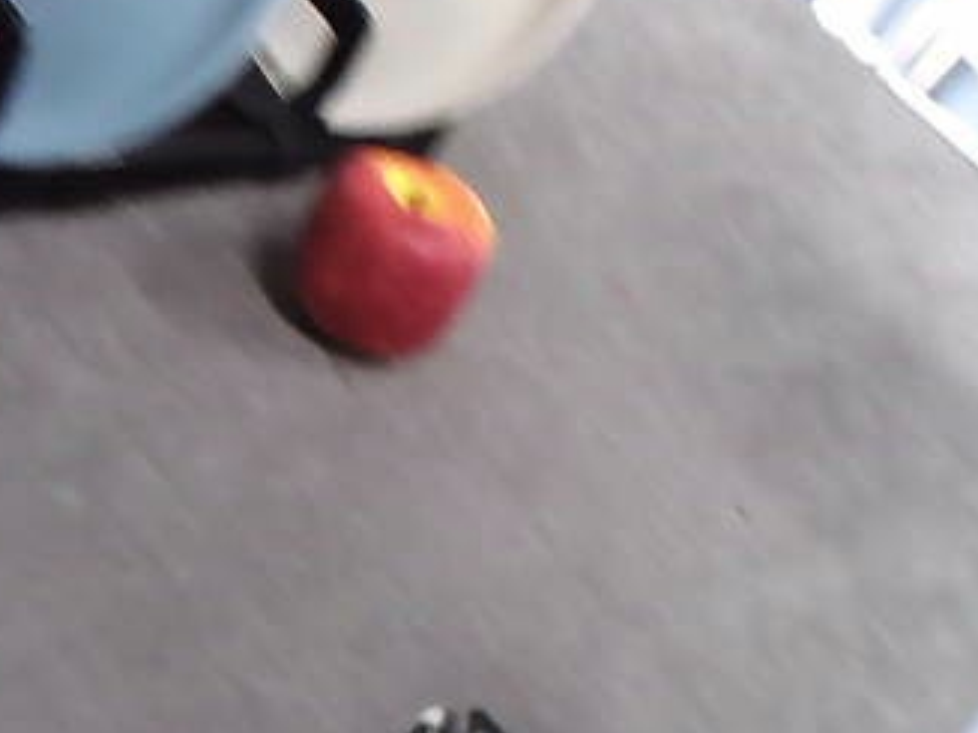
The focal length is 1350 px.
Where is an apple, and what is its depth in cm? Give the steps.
Location: (393, 252)
Endpoints: (309, 209), (468, 304)
Apparent span = √((468 − 309)² + (304 − 209)²) = 185 px
Actual span ≈ 6.6 cm
Depth = focal length × actual span ÷ apparent span = 1350 × 6.6 ÷ 185 = 48.2 cm
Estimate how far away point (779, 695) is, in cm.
50.0
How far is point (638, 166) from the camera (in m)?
0.721
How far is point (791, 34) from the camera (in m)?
0.947
